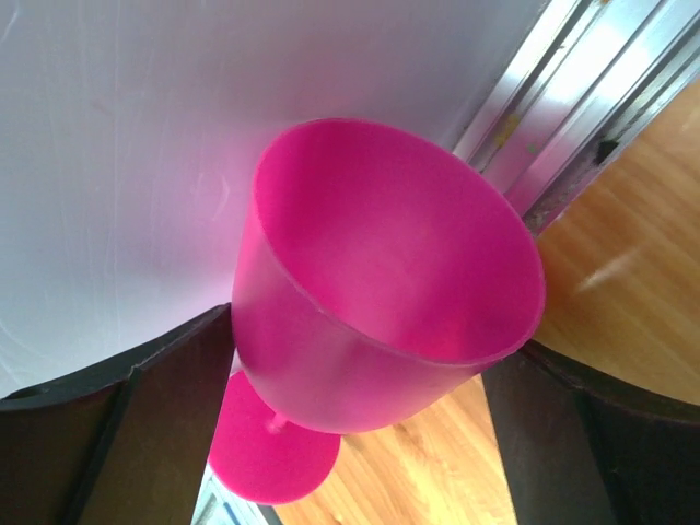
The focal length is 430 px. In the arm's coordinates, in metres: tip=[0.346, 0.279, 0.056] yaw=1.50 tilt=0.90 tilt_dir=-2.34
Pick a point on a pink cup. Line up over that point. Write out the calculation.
Pink cup: at (389, 278)
Going straight down, the gripper lands at: (365, 314)
Offset right in the picture ≈ 0.004 m
Offset up in the picture ≈ 0.013 m
Picture right, in the arm's axes = (cos(yaw), sin(yaw)) = (cos(1.50), sin(1.50)) = (0.071, 0.997)
Picture up, in the arm's axes = (-sin(yaw), cos(yaw)) = (-0.997, 0.071)
Move = offset right × picture right + offset up × picture up = 0.004 × (0.071, 0.997) + 0.013 × (-0.997, 0.071) = (-0.013, 0.005) m
Goal = tip + move = (0.346, 0.279) + (-0.013, 0.005) = (0.333, 0.284) m
Length of the move = √((-0.013)² + 0.005²) = 0.014 m
Lined up before moving (within 0.02 m)? 0.014 < 0.02, so yes
